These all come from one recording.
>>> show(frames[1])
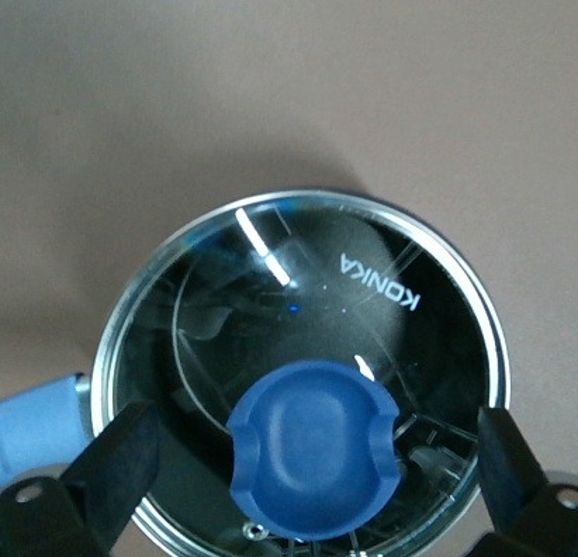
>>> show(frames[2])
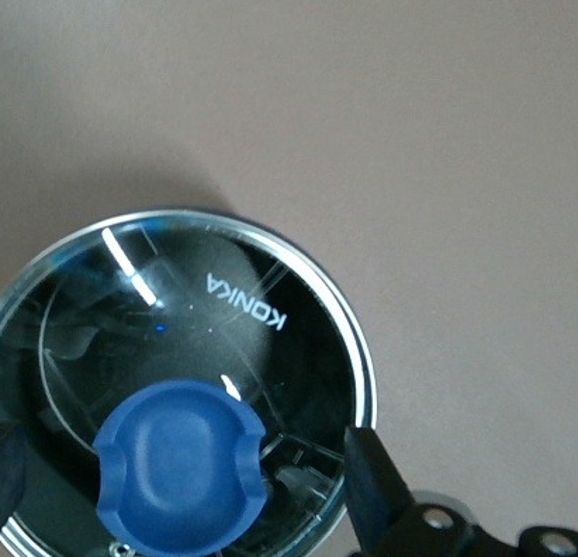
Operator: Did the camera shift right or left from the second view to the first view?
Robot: Left
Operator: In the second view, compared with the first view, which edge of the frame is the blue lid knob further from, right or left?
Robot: Right
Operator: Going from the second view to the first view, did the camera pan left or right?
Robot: Left
